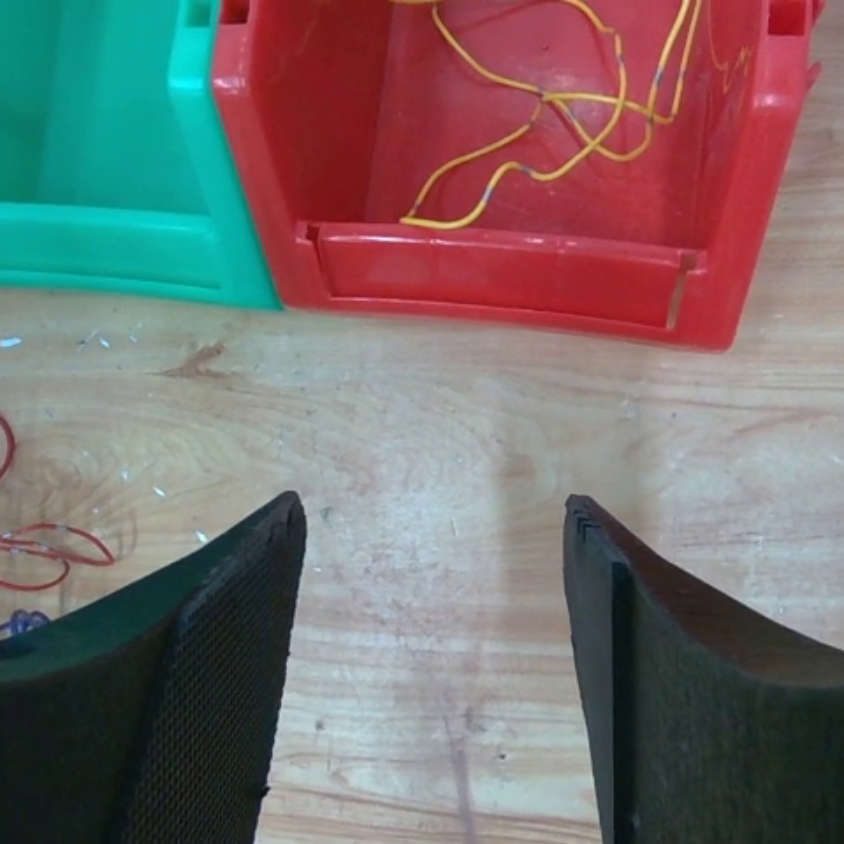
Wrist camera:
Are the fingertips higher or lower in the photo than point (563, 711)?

The fingertips are higher in the photo.

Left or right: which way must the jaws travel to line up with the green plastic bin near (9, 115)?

left

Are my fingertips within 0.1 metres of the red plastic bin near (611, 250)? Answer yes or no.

Yes

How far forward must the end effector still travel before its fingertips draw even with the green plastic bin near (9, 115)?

Around 0.15 metres forward.

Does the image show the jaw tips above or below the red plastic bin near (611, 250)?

The jaw tips appear below the red plastic bin near (611, 250) in the image.

